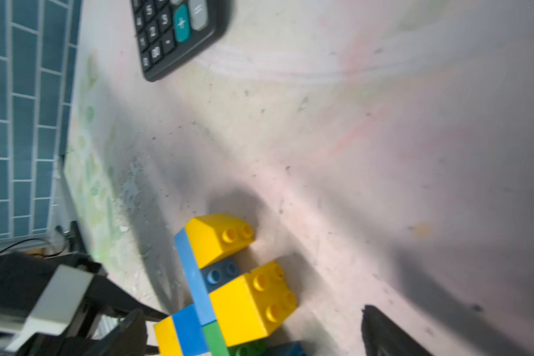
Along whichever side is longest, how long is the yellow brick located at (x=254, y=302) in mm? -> 47 millimetres
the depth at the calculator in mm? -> 182 millimetres
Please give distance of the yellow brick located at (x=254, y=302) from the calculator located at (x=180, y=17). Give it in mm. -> 209 millimetres
